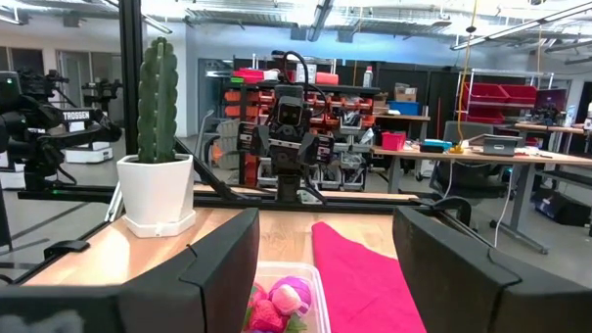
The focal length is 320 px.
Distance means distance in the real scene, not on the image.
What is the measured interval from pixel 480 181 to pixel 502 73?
3.00 meters

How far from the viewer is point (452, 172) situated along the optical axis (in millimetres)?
2744

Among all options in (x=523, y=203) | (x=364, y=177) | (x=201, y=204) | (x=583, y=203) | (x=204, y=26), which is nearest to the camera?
(x=201, y=204)

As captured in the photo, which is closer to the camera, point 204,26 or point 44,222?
point 44,222

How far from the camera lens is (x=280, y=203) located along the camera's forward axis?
0.76m

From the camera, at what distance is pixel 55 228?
8.233ft

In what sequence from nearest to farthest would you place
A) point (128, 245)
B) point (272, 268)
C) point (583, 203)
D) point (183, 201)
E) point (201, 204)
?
point (272, 268), point (128, 245), point (183, 201), point (201, 204), point (583, 203)

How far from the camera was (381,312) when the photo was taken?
40.0 cm

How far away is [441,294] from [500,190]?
3.29 m

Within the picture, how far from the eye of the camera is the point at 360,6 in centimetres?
480.3

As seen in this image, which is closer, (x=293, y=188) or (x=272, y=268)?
(x=272, y=268)

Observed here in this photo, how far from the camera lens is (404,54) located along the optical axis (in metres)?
5.25

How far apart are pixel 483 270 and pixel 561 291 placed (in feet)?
0.04

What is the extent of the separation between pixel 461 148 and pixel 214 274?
274.8 cm

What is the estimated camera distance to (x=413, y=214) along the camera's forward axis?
0.314ft

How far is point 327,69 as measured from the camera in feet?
15.71

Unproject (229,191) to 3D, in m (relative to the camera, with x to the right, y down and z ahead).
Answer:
(-0.158, 0.059, 0.751)

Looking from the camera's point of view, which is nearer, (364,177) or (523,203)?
(364,177)

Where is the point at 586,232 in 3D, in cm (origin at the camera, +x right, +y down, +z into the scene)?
(275.3, 62.5, 297.5)

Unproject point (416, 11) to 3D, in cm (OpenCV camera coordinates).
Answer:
(190.0, -245.0, 496.3)

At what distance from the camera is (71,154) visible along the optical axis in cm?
463.9

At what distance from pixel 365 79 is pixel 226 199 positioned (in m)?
1.99

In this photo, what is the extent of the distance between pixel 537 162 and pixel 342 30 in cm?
385.0
